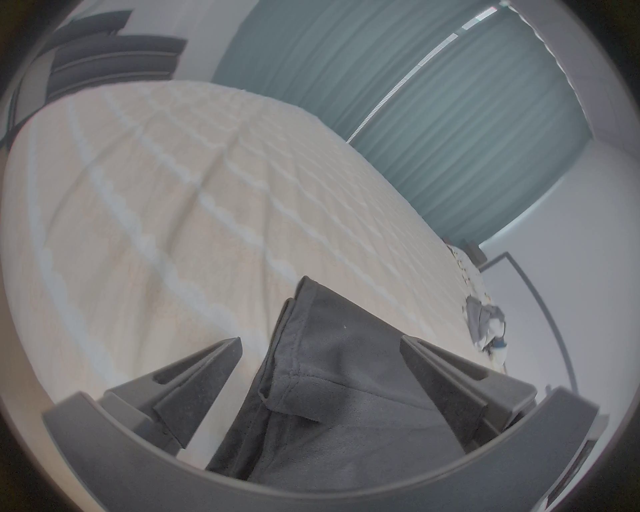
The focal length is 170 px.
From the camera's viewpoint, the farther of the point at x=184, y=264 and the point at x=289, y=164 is the point at x=289, y=164.
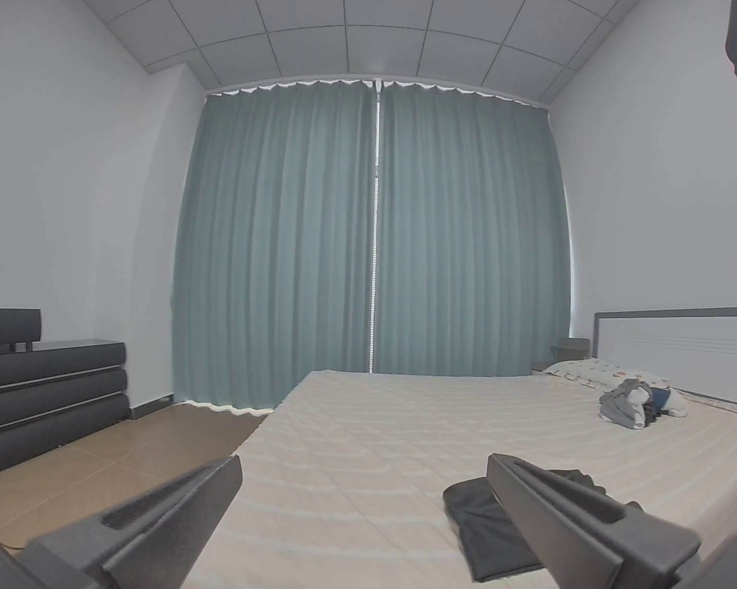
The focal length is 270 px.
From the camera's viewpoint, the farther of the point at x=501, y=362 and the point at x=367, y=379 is the point at x=501, y=362.
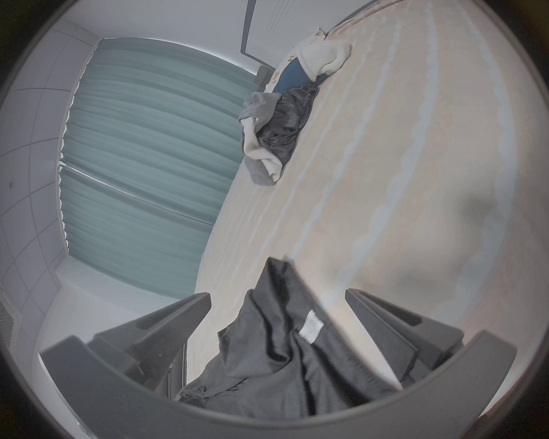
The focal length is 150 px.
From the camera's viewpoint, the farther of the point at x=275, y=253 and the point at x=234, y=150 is the point at x=234, y=150.
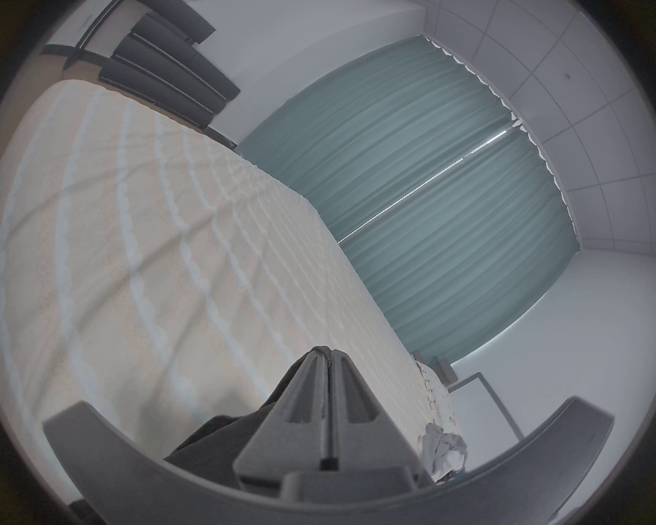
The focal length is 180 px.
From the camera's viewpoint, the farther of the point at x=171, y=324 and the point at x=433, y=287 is the point at x=433, y=287.
